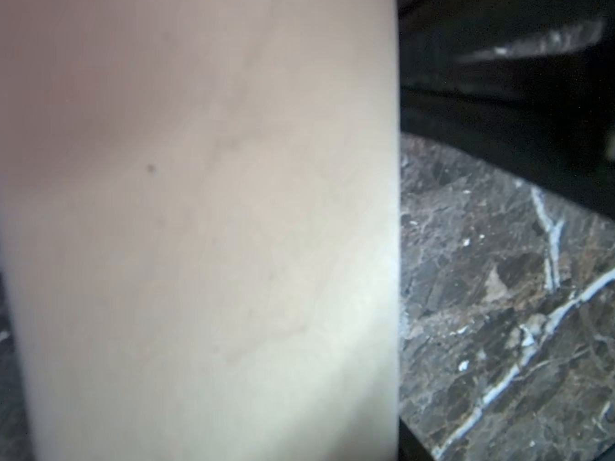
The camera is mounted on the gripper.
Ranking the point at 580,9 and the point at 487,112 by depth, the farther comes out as the point at 487,112.
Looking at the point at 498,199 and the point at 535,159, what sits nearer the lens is the point at 535,159.
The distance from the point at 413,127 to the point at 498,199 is 75 millimeters.
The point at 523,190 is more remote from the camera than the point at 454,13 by 87 millimeters.
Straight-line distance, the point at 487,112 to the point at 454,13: 29 millimeters.
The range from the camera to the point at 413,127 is 96 millimeters.
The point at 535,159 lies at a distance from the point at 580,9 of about 34 millimeters.
